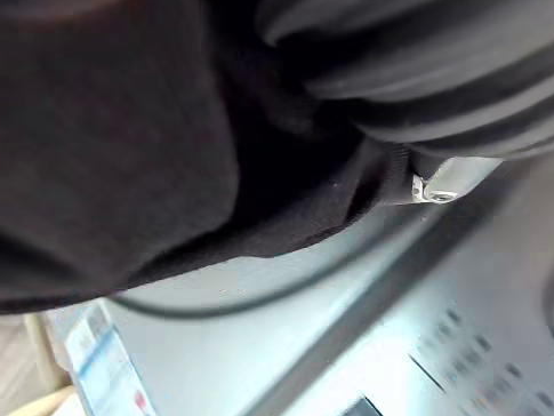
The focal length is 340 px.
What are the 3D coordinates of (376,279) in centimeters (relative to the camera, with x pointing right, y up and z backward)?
(5.2, -3.8, -18.0)

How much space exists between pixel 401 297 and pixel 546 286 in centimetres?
6.4

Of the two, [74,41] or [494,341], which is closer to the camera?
[74,41]

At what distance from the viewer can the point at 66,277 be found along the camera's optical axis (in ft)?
0.21

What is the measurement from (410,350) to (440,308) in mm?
25

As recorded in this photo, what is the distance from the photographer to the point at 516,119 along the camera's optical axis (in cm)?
6.4

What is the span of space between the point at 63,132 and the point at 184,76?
0.02 meters

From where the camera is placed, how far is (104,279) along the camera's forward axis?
7.3cm

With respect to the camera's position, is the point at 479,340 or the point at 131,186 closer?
the point at 131,186

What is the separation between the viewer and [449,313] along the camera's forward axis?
6.47 inches

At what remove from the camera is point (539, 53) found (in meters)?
0.06

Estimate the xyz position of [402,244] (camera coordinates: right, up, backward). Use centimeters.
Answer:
(6.5, -1.9, -17.7)

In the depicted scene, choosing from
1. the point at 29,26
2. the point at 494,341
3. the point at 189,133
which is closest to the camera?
the point at 29,26

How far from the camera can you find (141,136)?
0.230ft

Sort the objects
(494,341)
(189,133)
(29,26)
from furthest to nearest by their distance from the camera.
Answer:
(494,341), (189,133), (29,26)

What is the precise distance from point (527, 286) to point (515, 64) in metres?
0.13

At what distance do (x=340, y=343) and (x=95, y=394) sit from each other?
18.9 centimetres

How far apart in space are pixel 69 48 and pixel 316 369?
179 mm

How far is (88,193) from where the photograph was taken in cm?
7.1

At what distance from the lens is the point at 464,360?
160 mm

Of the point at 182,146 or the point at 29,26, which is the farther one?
the point at 182,146

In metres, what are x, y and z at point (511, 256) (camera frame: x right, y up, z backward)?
(0.110, -0.023, -0.162)

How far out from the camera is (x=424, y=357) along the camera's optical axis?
166mm
